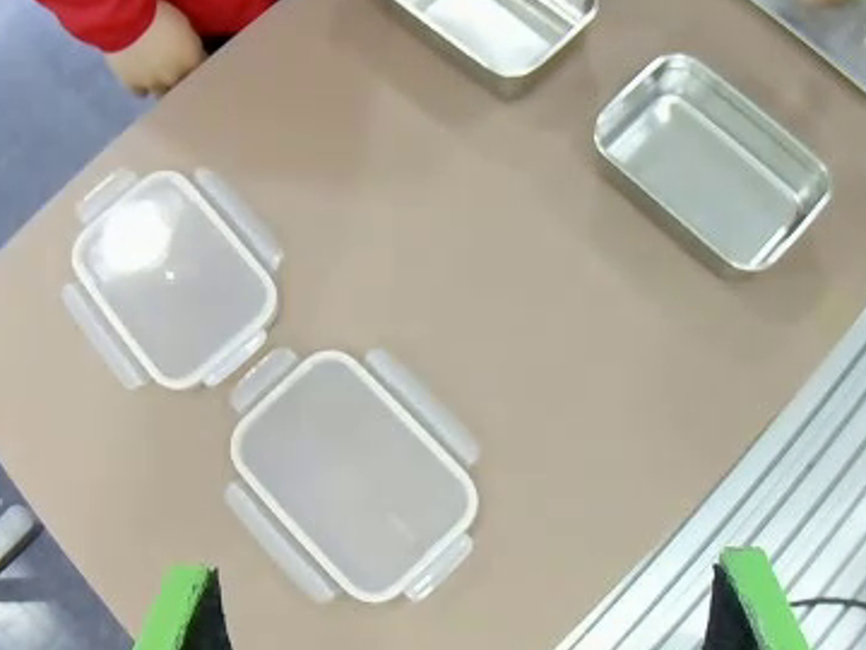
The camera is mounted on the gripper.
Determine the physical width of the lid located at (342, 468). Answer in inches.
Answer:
about 5.2 inches
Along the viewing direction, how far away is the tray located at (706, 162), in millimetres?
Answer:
about 735 millimetres
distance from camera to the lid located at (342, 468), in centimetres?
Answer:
about 68.2 centimetres
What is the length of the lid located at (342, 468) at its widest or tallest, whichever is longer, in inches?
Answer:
about 7.4 inches
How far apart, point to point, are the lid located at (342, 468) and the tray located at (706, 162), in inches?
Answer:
about 15.9 inches
